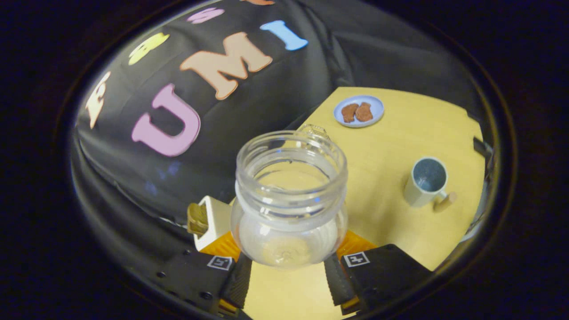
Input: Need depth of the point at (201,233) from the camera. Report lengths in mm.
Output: 295 millimeters from the camera.
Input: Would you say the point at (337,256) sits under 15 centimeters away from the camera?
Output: Yes.
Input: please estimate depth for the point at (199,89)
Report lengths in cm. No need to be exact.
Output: The depth is 42 centimeters.
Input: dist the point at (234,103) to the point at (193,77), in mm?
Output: I'd say 239 millimeters.
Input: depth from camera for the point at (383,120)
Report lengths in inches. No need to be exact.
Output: Looks like 15 inches.
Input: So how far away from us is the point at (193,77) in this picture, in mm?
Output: Maybe 376 millimeters.
